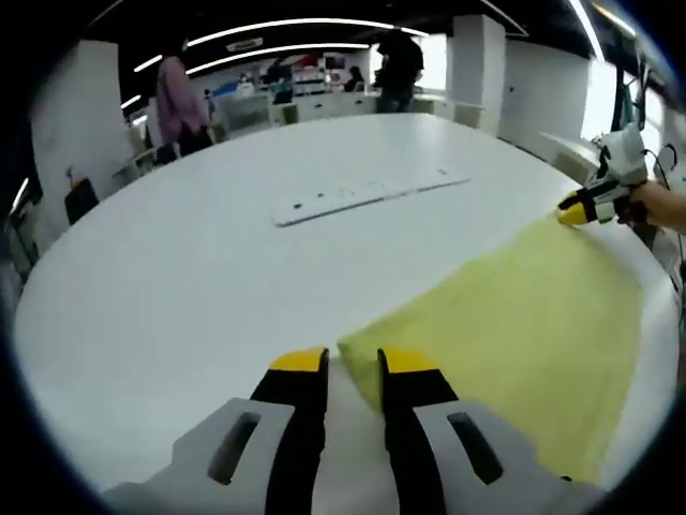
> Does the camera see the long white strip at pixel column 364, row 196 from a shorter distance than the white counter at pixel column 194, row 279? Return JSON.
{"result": false}
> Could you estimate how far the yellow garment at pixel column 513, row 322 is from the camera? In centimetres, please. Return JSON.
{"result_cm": 13.2}
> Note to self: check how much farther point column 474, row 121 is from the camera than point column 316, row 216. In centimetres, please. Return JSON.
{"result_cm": 277.3}
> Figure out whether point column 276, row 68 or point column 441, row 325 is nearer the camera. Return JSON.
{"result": "point column 441, row 325"}
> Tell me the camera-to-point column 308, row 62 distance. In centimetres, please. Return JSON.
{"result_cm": 401.4}
